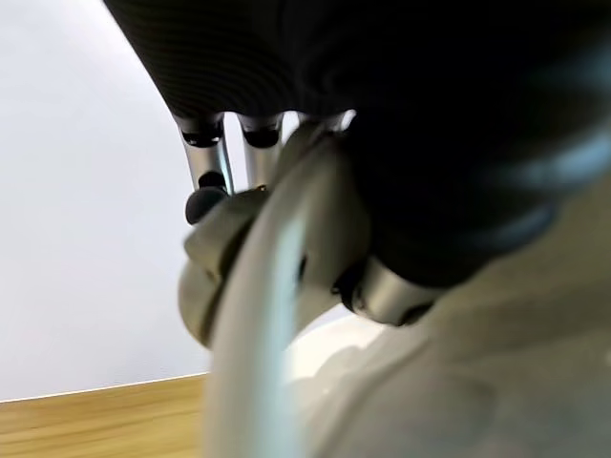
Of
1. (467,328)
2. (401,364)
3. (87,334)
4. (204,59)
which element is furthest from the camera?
(87,334)

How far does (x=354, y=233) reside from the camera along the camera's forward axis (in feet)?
0.26

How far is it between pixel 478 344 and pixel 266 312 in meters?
0.06

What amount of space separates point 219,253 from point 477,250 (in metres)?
0.06

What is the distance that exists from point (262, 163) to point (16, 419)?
0.16m

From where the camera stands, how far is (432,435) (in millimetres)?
90

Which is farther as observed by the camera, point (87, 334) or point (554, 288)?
point (87, 334)

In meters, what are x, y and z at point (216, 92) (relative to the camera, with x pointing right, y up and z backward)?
(-0.023, 0.038, -0.072)

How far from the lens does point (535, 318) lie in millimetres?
76

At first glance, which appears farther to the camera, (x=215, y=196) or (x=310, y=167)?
(x=215, y=196)

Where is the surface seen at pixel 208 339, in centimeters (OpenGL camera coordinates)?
(-2.7, -2.4, -7.7)

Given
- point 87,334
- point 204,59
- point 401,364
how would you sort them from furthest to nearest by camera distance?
point 87,334, point 401,364, point 204,59

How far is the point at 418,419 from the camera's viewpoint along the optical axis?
9.4cm

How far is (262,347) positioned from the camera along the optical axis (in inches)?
2.46

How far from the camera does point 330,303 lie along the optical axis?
92 mm

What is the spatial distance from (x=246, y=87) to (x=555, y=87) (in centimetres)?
5.9

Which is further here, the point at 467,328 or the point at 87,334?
the point at 87,334

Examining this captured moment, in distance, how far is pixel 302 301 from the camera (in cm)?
8.2

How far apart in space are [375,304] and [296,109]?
0.192ft

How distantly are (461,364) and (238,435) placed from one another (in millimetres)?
68

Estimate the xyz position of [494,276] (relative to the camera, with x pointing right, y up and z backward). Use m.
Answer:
(0.046, -0.007, -0.077)

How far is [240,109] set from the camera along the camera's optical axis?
7.9cm

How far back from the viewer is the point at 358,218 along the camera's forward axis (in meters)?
0.08
